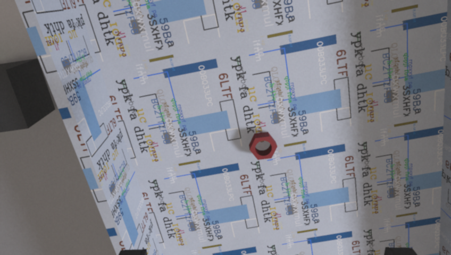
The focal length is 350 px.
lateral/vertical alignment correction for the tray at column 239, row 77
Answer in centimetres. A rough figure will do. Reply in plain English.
Jog 1 centimeter to the left and 3 centimeters up.

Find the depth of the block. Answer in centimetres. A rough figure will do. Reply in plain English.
The block sits about 16 centimeters away.

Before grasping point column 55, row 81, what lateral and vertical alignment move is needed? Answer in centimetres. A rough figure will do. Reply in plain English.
Move the gripper 8 centimeters to the left and 4 centimeters up.

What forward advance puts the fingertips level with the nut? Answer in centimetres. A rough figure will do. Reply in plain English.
That'd be 9 centimeters.

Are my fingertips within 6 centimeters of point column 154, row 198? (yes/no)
No.

